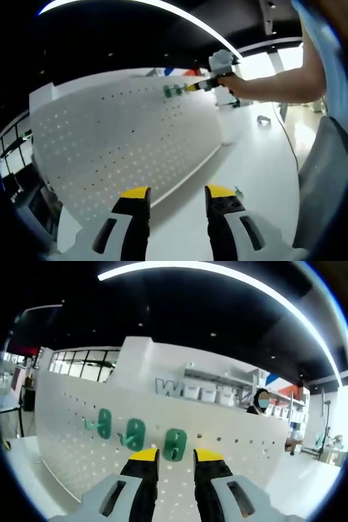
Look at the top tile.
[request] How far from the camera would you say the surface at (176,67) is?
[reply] 371.0 cm or so.
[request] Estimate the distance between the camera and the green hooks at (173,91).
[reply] Roughly 38.0 cm from the viewpoint.
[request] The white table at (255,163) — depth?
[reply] Roughly 33.0 cm.
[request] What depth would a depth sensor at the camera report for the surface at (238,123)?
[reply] The camera is 88.1 cm from the surface at (238,123).
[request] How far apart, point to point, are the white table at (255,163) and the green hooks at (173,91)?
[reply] Approximately 39.1 cm.
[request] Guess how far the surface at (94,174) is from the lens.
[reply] I'd say 20.7 cm.
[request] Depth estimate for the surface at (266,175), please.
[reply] It's 25.1 cm away.
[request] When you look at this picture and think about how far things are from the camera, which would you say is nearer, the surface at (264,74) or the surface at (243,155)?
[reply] Pretty sure it's the surface at (243,155).
